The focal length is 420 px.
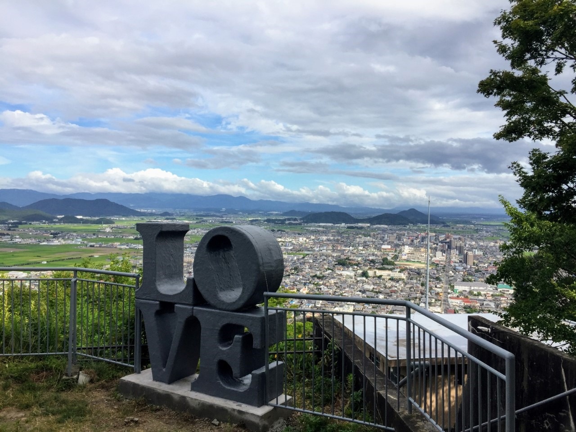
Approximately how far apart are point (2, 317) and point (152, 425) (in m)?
3.71

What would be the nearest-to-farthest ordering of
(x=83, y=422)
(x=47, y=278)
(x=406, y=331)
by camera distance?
(x=406, y=331) < (x=83, y=422) < (x=47, y=278)

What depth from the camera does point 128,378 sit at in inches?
209

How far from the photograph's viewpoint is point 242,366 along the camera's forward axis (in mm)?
4602

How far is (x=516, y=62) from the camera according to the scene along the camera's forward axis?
1054 cm

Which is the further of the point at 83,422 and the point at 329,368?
the point at 329,368

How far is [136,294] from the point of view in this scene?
5453 millimetres

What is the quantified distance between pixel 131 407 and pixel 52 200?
5111 centimetres

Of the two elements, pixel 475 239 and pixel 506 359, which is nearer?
pixel 506 359

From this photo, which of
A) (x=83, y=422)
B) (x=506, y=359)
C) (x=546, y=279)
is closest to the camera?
(x=506, y=359)

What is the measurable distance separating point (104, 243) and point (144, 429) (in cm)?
2417

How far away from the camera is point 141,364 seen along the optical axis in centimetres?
644

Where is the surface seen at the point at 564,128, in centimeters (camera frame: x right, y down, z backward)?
(630, -199, -969)

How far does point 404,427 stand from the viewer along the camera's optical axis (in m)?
3.83

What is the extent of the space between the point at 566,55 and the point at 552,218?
149 inches

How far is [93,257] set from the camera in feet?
38.1

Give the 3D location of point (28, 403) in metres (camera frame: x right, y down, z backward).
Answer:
(-3.02, 2.18, -4.93)

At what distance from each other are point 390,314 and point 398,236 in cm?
2857

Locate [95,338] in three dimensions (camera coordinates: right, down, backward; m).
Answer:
(-3.25, 2.07, -7.18)

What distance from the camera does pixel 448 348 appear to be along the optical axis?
3234mm

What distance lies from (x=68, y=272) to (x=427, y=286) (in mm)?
9873

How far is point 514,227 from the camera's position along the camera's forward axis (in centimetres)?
902

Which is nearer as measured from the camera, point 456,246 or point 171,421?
point 171,421
